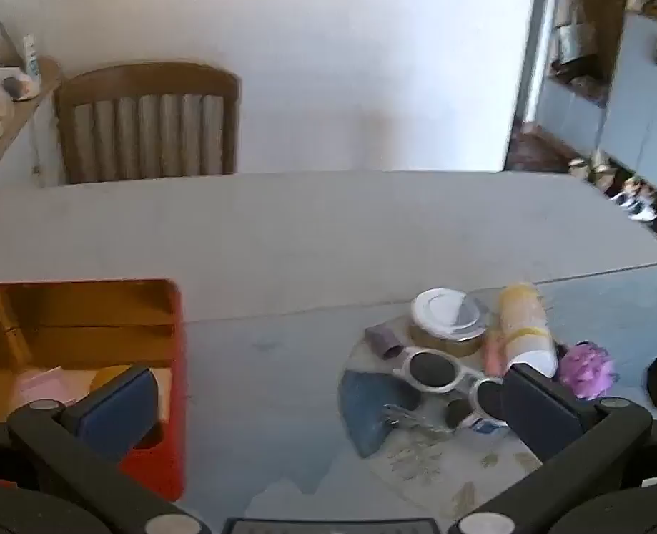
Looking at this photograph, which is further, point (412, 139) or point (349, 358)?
point (412, 139)

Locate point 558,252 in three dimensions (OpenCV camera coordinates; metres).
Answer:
(0.296, -0.017, 0.645)

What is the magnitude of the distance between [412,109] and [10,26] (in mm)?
1105

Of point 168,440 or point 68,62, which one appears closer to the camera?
point 168,440

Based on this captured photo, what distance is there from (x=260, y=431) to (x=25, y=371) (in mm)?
227

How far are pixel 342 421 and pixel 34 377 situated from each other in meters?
0.26

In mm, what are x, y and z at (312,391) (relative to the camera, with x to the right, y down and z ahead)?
(-14, 104, 439)

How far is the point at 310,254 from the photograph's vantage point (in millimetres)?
606

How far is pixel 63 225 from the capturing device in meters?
0.62

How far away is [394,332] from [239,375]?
0.505 ft

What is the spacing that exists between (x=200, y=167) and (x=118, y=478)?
1.30m

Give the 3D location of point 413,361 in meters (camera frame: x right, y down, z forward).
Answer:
(0.072, 0.080, 0.444)

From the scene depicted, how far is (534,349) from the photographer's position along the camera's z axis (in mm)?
430

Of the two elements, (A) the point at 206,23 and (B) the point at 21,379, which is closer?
(B) the point at 21,379

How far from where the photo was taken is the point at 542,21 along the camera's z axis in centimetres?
289.1

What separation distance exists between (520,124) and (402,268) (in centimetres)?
307.8

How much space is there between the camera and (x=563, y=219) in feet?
2.37

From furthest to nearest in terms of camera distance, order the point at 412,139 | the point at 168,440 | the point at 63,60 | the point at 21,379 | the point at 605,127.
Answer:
the point at 605,127
the point at 412,139
the point at 63,60
the point at 21,379
the point at 168,440

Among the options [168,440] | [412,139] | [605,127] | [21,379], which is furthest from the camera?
[605,127]

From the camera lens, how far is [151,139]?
1254 mm

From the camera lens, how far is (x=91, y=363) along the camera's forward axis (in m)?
0.45

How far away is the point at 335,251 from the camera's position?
61.3 centimetres

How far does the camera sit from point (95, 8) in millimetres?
1080
